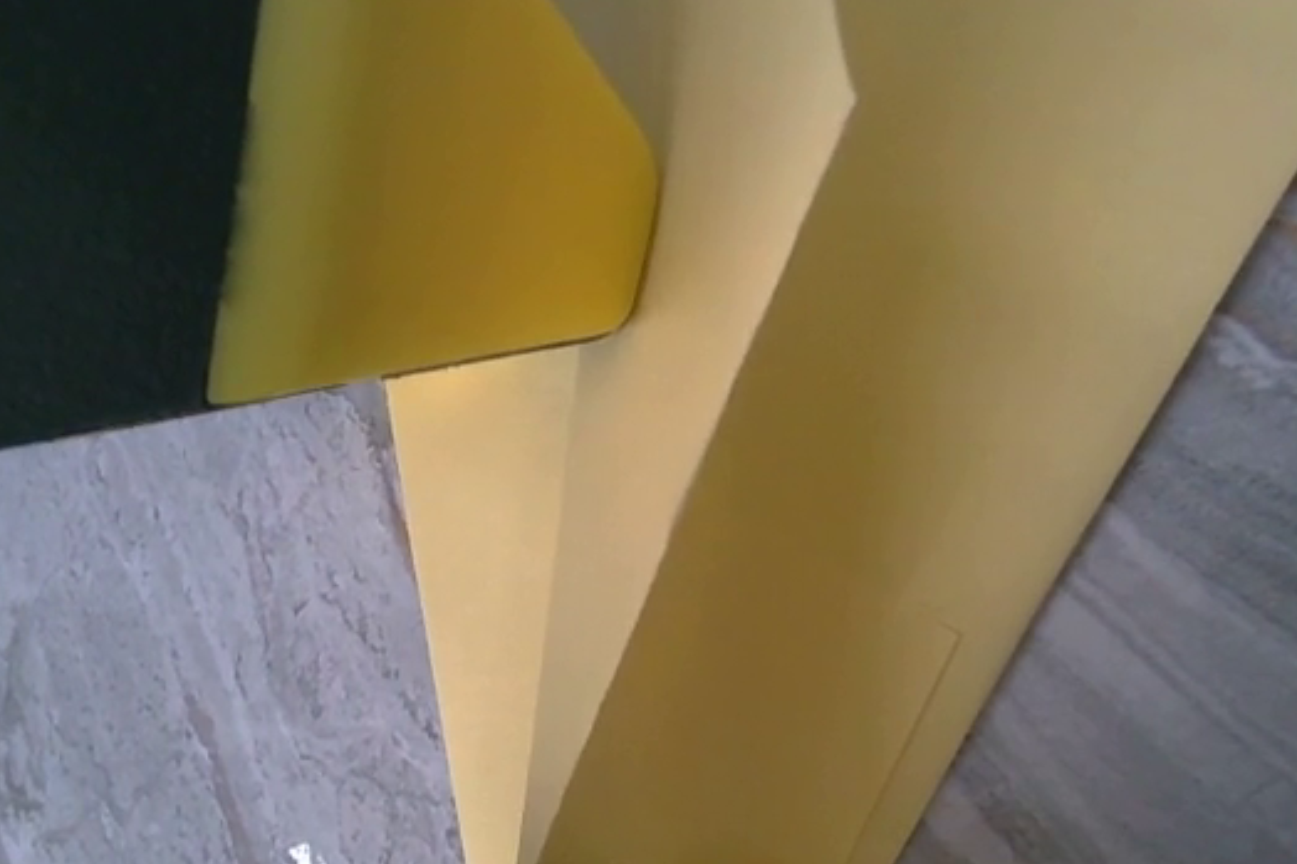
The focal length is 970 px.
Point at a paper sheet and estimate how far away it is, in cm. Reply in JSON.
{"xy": [1065, 159], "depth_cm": 7.5}
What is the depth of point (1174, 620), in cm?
7.5
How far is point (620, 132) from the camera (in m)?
0.074
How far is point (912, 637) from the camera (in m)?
0.084
